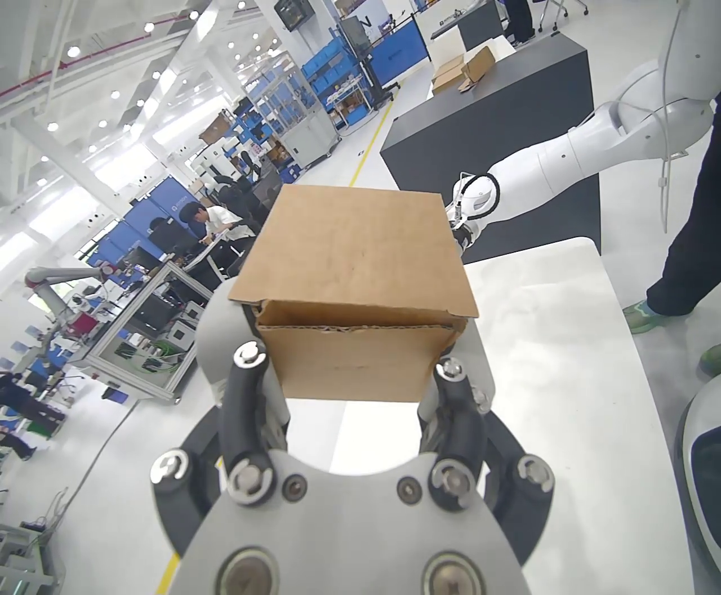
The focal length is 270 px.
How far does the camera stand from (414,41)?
5.39 m

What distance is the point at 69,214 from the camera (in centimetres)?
521.0

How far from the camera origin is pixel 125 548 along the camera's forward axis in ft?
5.75

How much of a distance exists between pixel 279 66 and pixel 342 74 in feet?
4.47

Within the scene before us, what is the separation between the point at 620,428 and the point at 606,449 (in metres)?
0.04

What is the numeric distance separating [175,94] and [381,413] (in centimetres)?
857.5

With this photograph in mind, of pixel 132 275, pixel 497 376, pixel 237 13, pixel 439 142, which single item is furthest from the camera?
pixel 237 13

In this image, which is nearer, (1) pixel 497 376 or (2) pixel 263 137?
(1) pixel 497 376

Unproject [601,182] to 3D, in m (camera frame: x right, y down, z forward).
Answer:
(1.473, -0.700, 1.482)

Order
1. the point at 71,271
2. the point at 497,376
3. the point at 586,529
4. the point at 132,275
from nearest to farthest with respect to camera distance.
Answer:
the point at 586,529, the point at 497,376, the point at 71,271, the point at 132,275

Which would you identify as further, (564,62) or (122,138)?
(122,138)

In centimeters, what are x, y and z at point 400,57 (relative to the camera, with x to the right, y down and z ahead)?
(107.0, -532.9, 560.6)

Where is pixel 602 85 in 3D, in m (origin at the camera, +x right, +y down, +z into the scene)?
(2.138, -1.835, 2.037)

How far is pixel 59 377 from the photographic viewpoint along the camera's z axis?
463.5 centimetres

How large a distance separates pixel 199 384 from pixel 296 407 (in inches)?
57.06

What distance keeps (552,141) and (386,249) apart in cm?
52.4

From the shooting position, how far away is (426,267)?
10.2 cm

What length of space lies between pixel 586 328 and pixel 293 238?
61.1 cm

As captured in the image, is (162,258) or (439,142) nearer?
(439,142)

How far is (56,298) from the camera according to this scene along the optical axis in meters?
2.32

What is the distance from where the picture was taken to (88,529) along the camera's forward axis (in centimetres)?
216.3

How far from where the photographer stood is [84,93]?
4699 mm

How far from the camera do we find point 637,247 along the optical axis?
45.30 inches
